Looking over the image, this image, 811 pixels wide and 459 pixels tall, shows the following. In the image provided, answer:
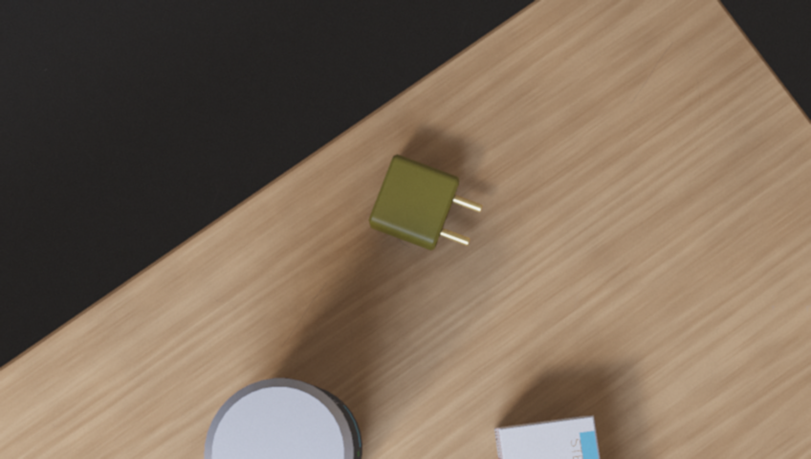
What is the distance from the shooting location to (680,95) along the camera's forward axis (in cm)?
76.5

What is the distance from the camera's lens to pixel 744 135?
0.762m

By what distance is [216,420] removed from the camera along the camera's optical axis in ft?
2.045

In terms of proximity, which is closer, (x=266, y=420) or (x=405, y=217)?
(x=266, y=420)

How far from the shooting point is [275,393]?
623 mm

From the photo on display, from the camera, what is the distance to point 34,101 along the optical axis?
1.652m

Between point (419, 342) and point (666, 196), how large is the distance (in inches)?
6.06

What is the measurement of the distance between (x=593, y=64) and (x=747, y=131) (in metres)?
0.090

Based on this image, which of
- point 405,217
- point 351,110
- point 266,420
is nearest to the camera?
point 266,420

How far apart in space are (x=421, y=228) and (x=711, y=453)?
0.632 ft

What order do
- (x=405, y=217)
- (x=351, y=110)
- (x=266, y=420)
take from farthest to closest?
(x=351, y=110)
(x=405, y=217)
(x=266, y=420)

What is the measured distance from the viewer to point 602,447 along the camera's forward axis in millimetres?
740

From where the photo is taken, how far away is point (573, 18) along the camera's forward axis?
0.771 meters

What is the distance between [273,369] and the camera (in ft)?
2.447

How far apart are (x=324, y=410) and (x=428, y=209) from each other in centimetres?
14.9

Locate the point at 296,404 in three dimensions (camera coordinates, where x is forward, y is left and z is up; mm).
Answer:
(622, 48, -77)

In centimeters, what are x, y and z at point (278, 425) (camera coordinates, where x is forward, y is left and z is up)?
(62.1, 5.6, -8.6)

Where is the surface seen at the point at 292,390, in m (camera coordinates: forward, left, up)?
(0.623, 0.050, -0.071)

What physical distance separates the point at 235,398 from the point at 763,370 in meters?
0.290

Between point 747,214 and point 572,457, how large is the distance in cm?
16.7

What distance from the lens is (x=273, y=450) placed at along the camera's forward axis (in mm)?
619

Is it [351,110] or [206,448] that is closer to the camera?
[206,448]
